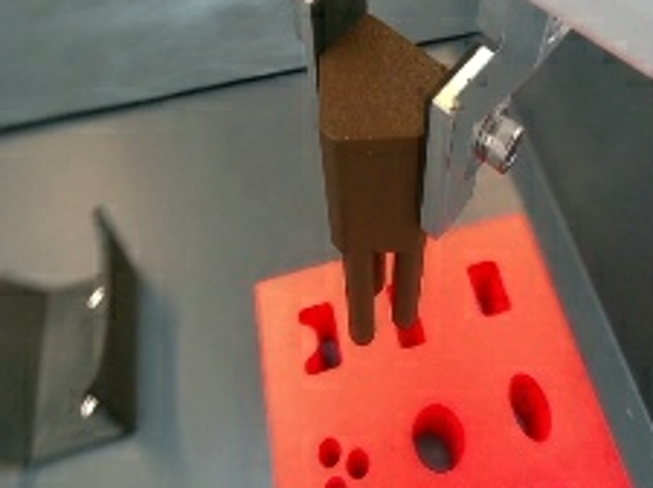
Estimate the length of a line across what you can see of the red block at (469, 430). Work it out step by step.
Physical size ≈ 22.8 cm
Edge pixels: (274, 451), (600, 416)
Size in pixels = √((600 - 274)² + (451 - 416)²) = 328 px
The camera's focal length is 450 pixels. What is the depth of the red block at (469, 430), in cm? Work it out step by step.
Depth = focal length × physical size / size in pixels = 450 × 22.8 / 328 = 31.3 cm
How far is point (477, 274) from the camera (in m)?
0.38
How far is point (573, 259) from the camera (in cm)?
42.8
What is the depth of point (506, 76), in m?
0.11
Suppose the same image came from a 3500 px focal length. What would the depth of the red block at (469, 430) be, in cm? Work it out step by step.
Depth = focal length × physical size / size in pixels = 3500 × 22.8 / 328 = 243.3 cm
